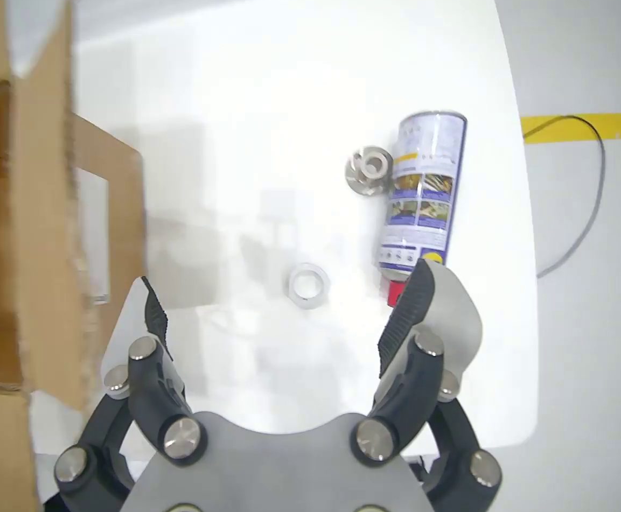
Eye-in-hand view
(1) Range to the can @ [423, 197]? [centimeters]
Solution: ~25.3 centimeters
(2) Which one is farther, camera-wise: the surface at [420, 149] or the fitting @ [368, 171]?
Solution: The fitting @ [368, 171]
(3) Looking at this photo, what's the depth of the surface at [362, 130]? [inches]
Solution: ~12.1 inches
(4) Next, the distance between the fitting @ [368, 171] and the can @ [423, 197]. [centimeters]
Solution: ~7.5 centimeters
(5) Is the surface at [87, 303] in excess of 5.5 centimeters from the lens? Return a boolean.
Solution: True
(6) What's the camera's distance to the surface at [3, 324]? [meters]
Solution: ~0.314 meters
